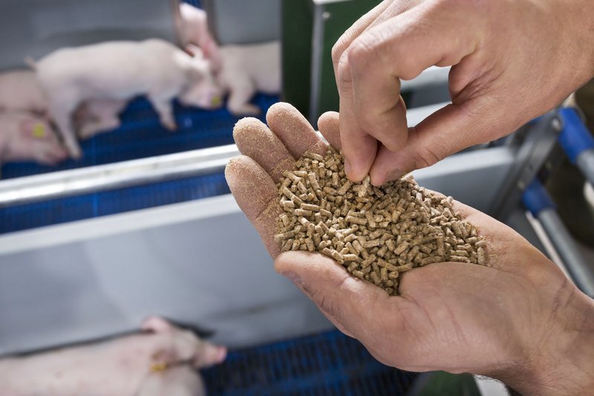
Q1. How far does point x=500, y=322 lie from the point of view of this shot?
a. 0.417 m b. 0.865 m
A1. b. 0.865 m

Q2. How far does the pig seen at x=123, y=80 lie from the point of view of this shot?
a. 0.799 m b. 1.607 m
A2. b. 1.607 m

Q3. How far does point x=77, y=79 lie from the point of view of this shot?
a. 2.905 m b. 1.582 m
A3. b. 1.582 m

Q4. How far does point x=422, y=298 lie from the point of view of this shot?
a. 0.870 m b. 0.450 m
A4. a. 0.870 m

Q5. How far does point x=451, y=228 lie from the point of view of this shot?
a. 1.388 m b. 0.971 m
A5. b. 0.971 m

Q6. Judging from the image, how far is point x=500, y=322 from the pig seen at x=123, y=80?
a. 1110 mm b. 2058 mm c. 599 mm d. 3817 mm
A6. a. 1110 mm

